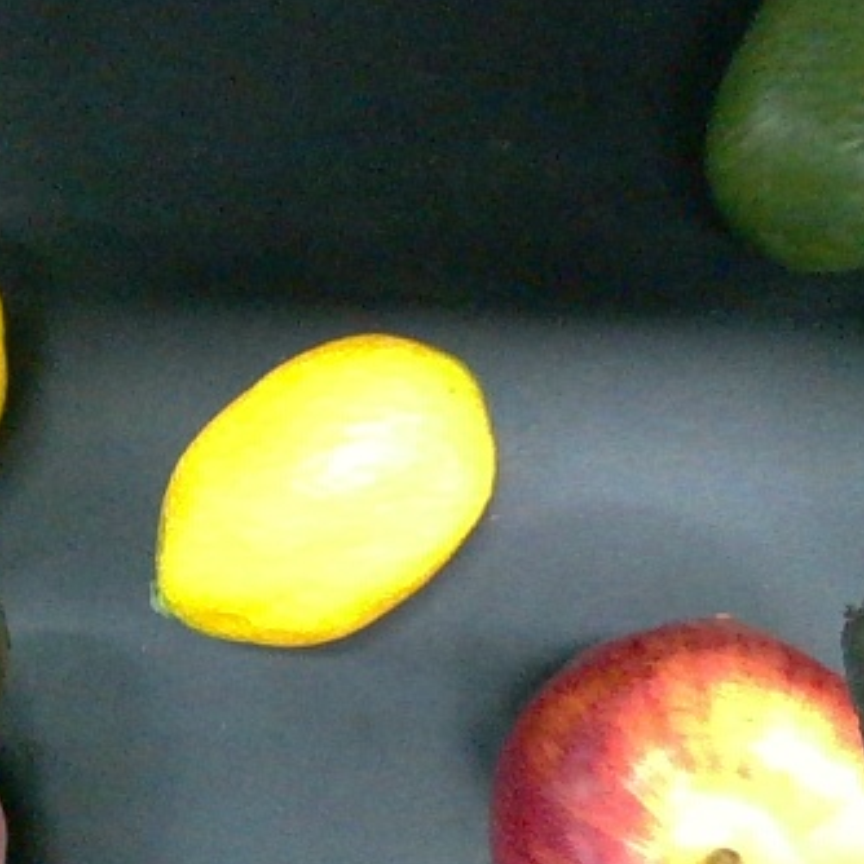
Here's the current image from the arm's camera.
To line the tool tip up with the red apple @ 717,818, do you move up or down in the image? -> Down
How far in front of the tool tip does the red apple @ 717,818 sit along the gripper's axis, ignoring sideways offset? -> Roughly 3.7 cm
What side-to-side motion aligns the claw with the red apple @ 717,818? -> Right: 5.6 cm
